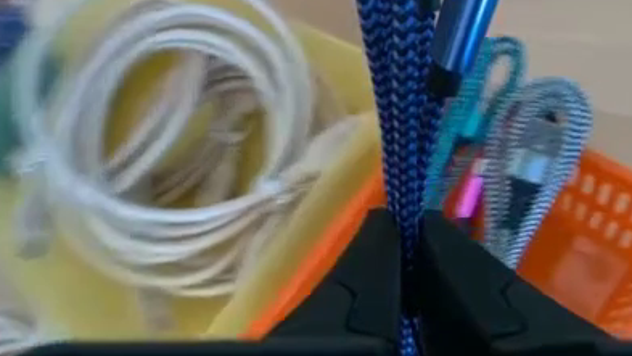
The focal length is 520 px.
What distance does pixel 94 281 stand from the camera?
29.7cm

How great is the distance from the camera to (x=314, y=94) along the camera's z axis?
257 mm

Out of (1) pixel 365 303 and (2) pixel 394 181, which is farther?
(2) pixel 394 181

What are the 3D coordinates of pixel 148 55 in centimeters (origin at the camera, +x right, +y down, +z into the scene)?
(-9.1, -6.8, 29.1)

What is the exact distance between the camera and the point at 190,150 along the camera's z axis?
31.1 centimetres

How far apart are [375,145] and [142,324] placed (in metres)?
0.157

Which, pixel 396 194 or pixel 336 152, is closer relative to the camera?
pixel 396 194

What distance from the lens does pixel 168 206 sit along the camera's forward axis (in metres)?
0.316

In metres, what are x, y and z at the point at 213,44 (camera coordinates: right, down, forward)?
(-0.053, -0.070, 0.272)

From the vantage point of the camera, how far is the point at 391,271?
0.077 metres

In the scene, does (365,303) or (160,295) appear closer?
(365,303)

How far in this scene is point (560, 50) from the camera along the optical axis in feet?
0.881

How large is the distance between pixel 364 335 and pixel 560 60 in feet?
0.836

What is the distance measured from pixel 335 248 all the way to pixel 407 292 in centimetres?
12.5

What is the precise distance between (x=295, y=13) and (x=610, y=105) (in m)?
0.211

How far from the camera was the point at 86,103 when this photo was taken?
0.274 metres

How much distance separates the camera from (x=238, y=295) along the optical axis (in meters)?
0.234
